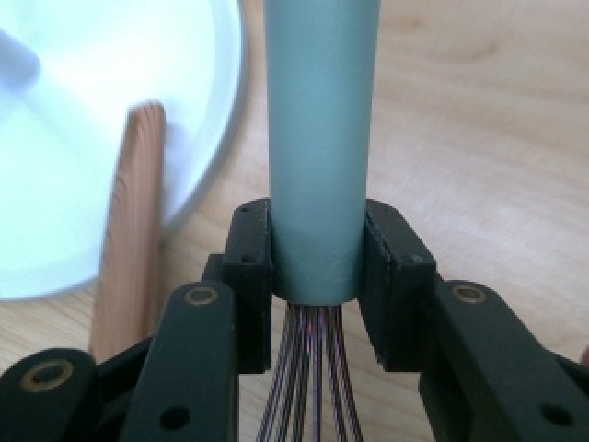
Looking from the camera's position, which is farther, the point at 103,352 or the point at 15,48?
the point at 15,48

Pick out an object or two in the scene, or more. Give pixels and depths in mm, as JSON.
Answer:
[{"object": "grey-green handle", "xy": [319, 146], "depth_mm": 81}]

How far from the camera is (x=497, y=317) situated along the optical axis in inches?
2.59

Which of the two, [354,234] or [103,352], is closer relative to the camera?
[354,234]

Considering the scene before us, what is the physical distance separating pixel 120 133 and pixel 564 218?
0.600 ft

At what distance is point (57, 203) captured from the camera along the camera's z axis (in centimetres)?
17.1

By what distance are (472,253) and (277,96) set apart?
0.11 meters

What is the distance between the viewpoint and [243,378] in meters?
0.16

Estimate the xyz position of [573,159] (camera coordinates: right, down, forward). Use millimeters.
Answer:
(108, -24, 156)

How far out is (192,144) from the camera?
16.5cm

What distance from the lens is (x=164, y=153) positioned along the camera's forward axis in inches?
6.55

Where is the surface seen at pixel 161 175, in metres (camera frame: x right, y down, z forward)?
(-0.051, -0.017, 0.153)

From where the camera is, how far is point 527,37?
16.3 cm

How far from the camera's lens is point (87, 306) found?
17.4 centimetres

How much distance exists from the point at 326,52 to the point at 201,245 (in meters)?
0.11

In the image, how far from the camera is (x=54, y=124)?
0.577 ft

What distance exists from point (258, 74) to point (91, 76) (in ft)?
0.24

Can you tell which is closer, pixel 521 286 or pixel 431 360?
pixel 431 360
